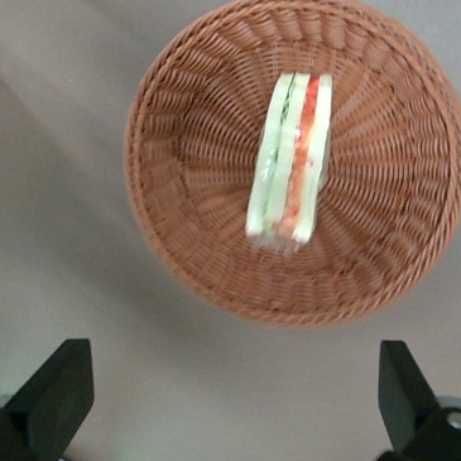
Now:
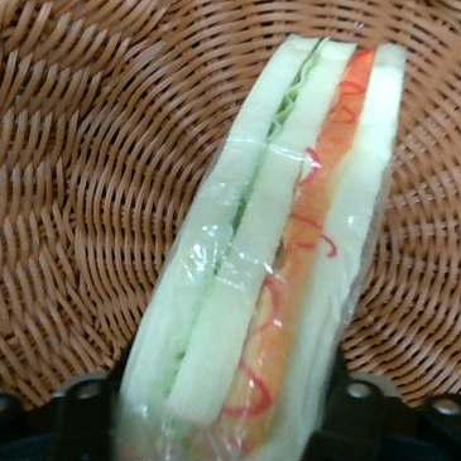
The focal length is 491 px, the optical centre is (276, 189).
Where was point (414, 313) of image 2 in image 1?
[349, 193]
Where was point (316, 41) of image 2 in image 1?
[292, 75]
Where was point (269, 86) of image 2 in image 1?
[277, 101]
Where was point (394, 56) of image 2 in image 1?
[327, 80]
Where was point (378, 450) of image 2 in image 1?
on the gripper
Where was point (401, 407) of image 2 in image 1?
on the gripper
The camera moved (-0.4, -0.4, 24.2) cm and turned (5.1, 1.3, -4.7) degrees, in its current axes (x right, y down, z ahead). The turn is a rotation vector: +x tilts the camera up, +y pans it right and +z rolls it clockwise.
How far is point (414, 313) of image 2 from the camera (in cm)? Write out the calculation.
Match in image 1: (349, 193)
Lens distortion: small
With the camera's turn undone = (349, 193) rotated by (-5.1, -1.3, 4.7) degrees = (336, 242)
Shift in x = 336 - 414 = -78 px
Pixels from centre = 336 - 276 = 60 px
Depth = (focal length · move right - pixels from centre · move ahead) / shift = (491 · (-0.4) - 60 · 24.2) / (-78) = (-196.4 - 1452) / (-78) = -1648.4 / (-78) = 21.1 cm
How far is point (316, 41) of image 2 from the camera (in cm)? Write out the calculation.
Match in image 1: (292, 75)
Lens distortion: small
With the camera's turn undone = (292, 75) rotated by (-5.1, -1.3, 4.7) degrees = (288, 121)
Shift in y = 121 - 41 = 80 px
Pixels from centre = 121 - 189 = -68 px
Depth = (focal length · move down - pixels from centre · move ahead) / shift = (491 · (-0.4) - (-68) · 24.2) / 80 = (-196.4 - (-1645.6)) / 80 = 1449.2 / 80 = 18.1 cm
